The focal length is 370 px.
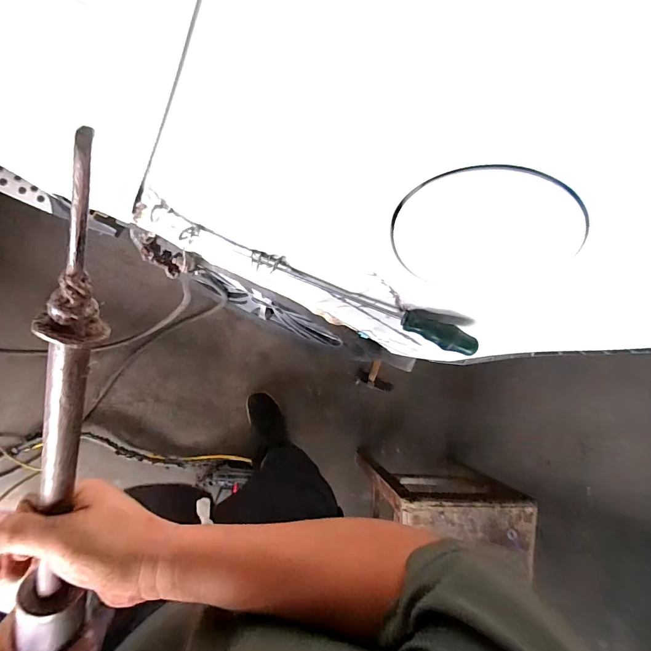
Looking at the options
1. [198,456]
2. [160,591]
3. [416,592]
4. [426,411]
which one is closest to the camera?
[416,592]

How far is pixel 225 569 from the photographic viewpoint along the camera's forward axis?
0.927ft

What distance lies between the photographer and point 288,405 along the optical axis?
1399 millimetres

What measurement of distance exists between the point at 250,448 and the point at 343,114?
1.079 metres

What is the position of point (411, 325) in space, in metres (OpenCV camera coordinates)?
(0.104, 0.000, 0.448)

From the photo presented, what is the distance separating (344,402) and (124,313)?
894 millimetres

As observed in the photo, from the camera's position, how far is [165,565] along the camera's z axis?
273 millimetres

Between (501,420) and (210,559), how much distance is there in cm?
163.5

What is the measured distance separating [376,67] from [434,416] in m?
1.270

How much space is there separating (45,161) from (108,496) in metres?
1.179

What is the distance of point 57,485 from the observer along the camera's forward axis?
10.61 inches

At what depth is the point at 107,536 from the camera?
0.270 m

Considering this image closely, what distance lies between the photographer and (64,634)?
349 mm

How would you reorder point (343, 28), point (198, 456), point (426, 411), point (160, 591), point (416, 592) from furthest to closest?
point (426, 411)
point (198, 456)
point (343, 28)
point (160, 591)
point (416, 592)

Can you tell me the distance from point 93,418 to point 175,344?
0.378 metres

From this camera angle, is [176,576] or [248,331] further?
[248,331]

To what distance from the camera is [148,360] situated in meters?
1.359

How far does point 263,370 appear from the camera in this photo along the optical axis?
139.6 cm

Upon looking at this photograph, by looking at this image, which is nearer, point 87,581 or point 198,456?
point 87,581

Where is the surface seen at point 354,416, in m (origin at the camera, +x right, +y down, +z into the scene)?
(0.111, 0.347, 1.405)

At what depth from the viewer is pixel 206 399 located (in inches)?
53.36

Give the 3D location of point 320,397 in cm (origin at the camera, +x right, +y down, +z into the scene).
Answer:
(-2.0, 27.3, 141.1)
